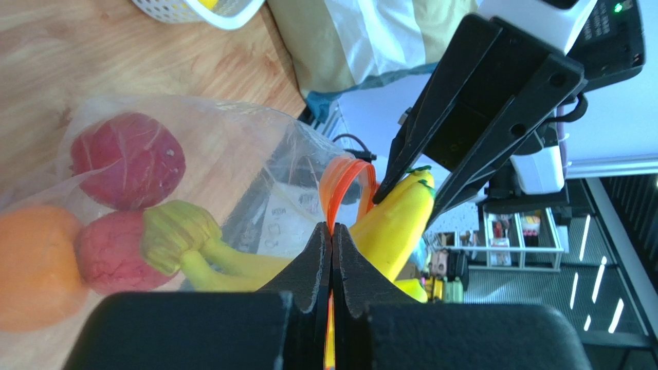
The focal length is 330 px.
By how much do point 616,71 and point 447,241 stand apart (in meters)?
4.295

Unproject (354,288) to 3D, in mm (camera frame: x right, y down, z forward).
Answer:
(5, 23, 78)

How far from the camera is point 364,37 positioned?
55.8 centimetres

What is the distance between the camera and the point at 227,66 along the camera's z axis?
0.477 m

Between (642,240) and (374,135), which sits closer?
(374,135)

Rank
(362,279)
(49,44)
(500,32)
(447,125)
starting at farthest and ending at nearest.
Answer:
(49,44), (447,125), (500,32), (362,279)

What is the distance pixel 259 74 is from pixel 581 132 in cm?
71.6

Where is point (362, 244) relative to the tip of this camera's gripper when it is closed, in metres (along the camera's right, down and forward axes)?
(0.016, 0.011, 0.030)

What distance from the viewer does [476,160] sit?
0.197m

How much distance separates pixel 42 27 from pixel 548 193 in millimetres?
619

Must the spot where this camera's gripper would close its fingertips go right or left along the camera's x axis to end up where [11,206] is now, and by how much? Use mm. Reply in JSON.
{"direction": "left", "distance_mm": 237}

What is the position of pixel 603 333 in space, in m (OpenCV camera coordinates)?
(2.928, 1.577, 3.578)

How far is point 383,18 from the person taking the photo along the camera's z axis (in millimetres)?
545

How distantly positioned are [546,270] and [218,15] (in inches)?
178.50

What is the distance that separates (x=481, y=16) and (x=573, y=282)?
4617 millimetres

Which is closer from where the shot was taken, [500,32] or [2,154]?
[500,32]

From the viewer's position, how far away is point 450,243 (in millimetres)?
4264

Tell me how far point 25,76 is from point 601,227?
16.158 feet

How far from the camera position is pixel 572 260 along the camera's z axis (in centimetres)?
383.5

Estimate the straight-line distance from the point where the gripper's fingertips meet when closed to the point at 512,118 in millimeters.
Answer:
128

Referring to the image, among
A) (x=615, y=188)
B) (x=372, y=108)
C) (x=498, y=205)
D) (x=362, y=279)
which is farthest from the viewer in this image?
(x=615, y=188)

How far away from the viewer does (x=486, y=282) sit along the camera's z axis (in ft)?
13.253

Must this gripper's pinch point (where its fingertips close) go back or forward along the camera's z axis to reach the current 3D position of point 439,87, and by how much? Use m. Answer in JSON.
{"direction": "forward", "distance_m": 0.054}

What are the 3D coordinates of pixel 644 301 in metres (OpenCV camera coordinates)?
(3.202, 1.166, 3.408)

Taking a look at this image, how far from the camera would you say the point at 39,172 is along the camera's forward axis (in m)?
0.263

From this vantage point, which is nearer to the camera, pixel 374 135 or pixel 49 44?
pixel 49 44

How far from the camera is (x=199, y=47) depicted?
42.9cm
